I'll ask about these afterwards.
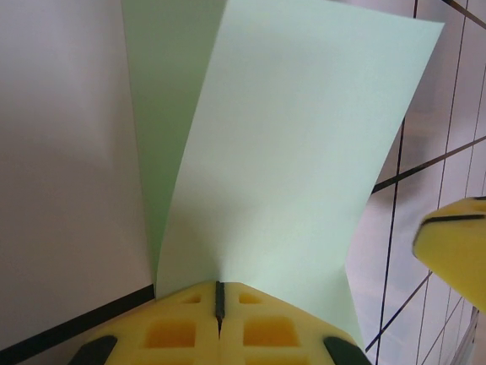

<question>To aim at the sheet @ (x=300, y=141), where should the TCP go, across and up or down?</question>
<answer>right by 27 millimeters; up by 34 millimeters</answer>
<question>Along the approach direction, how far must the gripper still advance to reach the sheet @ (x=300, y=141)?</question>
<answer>roughly 36 millimeters</answer>
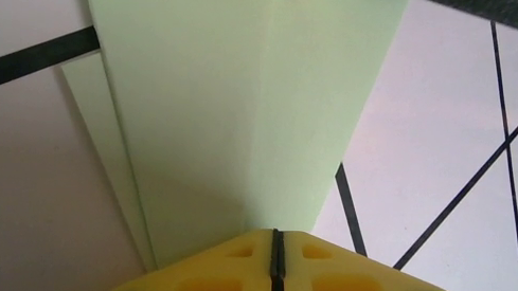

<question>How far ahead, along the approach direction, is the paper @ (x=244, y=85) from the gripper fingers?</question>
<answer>roughly 16 millimeters</answer>
